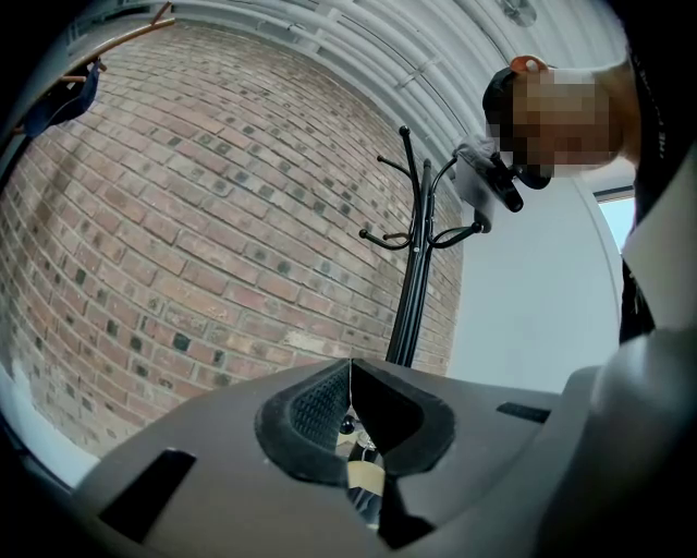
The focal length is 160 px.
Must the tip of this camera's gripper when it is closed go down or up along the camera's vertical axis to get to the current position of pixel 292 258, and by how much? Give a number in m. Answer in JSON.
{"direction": "up", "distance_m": 0.111}

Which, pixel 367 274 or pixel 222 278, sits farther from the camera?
pixel 367 274

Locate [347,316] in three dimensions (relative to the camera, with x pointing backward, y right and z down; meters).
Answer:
(-0.552, -0.005, 0.131)

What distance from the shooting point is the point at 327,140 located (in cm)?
56.7

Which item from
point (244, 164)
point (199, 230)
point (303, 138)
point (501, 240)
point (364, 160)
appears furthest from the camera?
point (501, 240)

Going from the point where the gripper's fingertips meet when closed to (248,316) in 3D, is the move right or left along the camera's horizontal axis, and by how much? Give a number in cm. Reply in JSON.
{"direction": "left", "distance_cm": 27.2}

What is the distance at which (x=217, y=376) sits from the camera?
320 mm

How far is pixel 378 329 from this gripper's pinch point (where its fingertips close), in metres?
0.543

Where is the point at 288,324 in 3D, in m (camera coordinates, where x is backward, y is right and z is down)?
(-0.442, -0.175, 0.130)

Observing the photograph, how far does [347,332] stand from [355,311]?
8.0 cm

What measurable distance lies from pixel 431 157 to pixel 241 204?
1.434 m

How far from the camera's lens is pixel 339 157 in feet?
1.945

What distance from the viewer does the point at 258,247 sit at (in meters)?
0.415

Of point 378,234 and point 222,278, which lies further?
point 378,234

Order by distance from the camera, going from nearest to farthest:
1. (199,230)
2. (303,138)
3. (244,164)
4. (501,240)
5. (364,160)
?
(199,230) < (244,164) < (303,138) < (364,160) < (501,240)

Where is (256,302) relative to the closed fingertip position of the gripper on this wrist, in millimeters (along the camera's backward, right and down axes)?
(-292, -256, 11)

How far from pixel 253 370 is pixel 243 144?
2.259 feet

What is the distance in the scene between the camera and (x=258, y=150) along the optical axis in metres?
0.418

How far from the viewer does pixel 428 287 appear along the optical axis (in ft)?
2.790

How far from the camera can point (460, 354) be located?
92.5cm

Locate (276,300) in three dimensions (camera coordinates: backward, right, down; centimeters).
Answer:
(-43.1, -20.3, 6.0)

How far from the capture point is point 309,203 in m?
0.509

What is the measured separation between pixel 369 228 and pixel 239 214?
1.519 feet

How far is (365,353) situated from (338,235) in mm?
439

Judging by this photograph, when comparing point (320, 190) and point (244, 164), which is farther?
point (320, 190)

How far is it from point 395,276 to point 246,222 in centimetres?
59.0

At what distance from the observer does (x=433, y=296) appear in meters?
0.876
